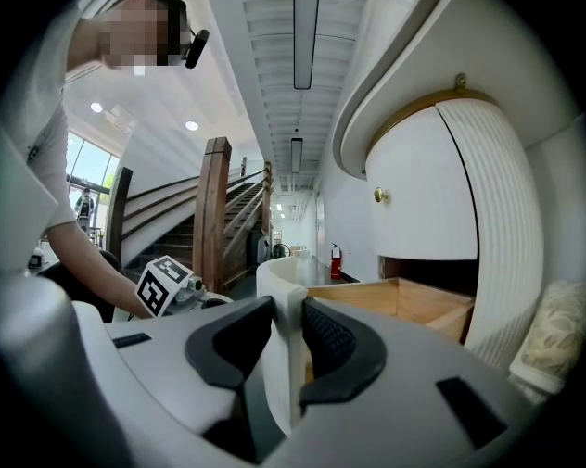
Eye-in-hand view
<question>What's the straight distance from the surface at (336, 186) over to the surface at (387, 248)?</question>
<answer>2.150 metres</answer>
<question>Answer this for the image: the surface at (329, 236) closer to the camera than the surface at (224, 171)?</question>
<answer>nope</answer>
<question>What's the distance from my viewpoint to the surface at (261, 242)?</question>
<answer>2.324 metres</answer>
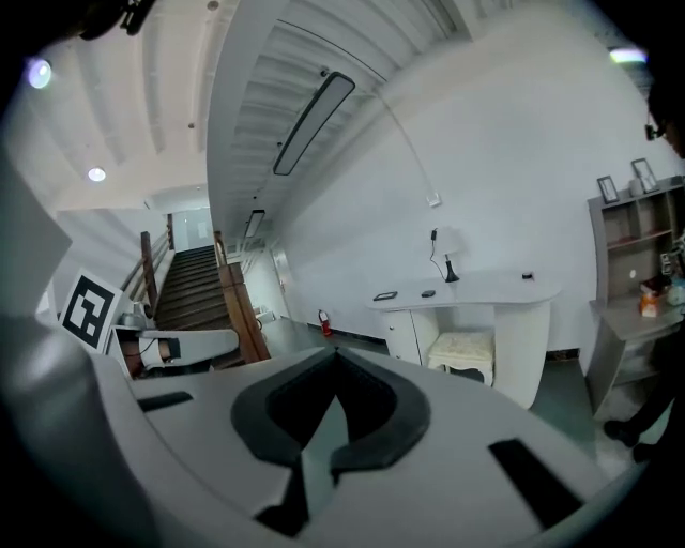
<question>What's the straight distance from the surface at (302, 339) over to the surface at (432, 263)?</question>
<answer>2.516 metres</answer>
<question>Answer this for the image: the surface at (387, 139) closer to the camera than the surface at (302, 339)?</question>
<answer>yep</answer>
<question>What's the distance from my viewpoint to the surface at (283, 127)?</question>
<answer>1.346 metres</answer>
